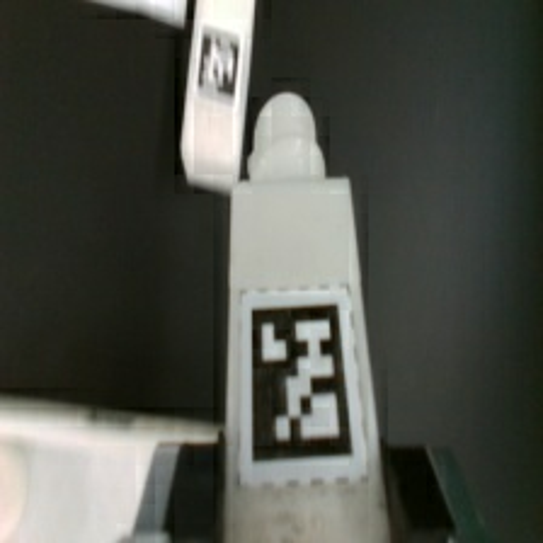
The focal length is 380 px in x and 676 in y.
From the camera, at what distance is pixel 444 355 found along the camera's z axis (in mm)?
233

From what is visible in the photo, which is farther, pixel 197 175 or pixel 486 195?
pixel 486 195

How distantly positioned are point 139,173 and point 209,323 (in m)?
0.06

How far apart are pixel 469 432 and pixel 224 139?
0.17 metres

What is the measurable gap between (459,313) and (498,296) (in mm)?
27

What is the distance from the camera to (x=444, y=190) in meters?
0.24

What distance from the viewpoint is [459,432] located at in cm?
22.9

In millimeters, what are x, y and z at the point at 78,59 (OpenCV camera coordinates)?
(-115, -68, 225)

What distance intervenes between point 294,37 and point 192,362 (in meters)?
0.13

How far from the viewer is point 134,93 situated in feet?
0.74

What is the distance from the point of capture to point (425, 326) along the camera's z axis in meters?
0.23

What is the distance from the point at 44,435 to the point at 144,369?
0.05 m

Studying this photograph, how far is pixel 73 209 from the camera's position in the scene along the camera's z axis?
0.21 meters

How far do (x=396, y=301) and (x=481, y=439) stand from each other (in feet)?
0.22

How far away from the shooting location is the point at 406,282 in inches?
9.24

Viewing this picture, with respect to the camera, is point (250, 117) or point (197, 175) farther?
point (250, 117)

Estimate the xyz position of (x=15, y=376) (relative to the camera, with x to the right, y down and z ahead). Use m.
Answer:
(-0.136, 0.032, 0.201)

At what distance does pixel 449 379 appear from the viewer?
23.1 centimetres

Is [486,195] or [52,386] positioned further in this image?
[486,195]

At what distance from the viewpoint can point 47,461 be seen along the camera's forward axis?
0.20 metres

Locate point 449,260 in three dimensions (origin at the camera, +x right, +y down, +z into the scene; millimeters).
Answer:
(109, -2, 240)
